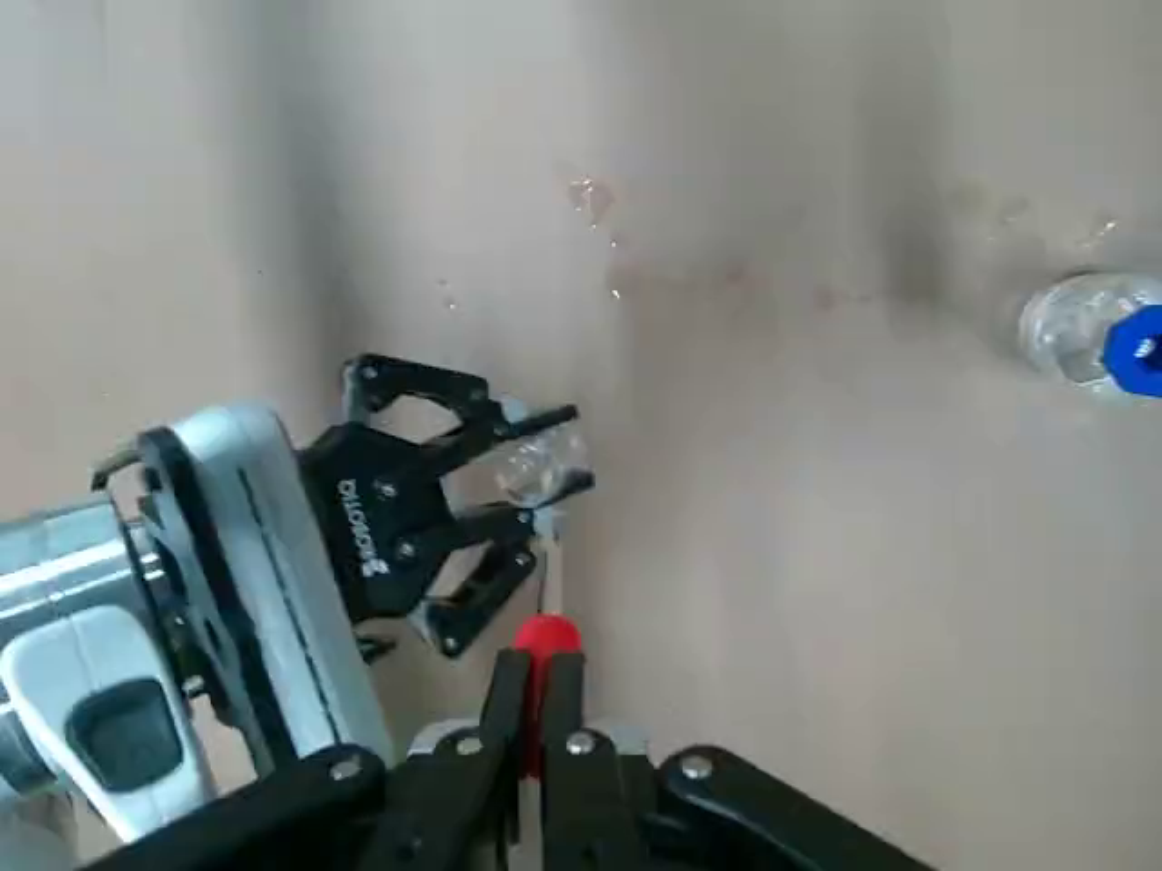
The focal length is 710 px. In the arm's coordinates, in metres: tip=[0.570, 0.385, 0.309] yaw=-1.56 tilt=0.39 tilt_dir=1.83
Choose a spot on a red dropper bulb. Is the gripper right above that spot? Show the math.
Red dropper bulb: at (545, 636)
Where the gripper would land: (758, 426)
Offset right in the picture ~ 0.000 m
Offset up in the picture ~ 0.012 m, ignoring height (the point only appears below the landing spot because of the viewpoint)
Picture right, in the arm's axes = (cos(yaw), sin(yaw)) = (cos(-1.56), sin(-1.56)) = (0.011, -1.000)
Picture up, in the arm's axes = (-sin(yaw), cos(yaw)) = (1.000, 0.011)
Move = offset right * picture right + offset up * picture up = 0.000 * (0.011, -1.000) + 0.012 * (1.000, 0.011) = (0.012, 0.000) m
New position = tip + move = (0.570, 0.385) + (0.012, 0.000) = (0.582, 0.385) m
Length of the move = sqrt(0.012**2 + 0.000**2) = 0.012 m
Lined up (within 0.02 m)? 0.012 < 0.02, so yes
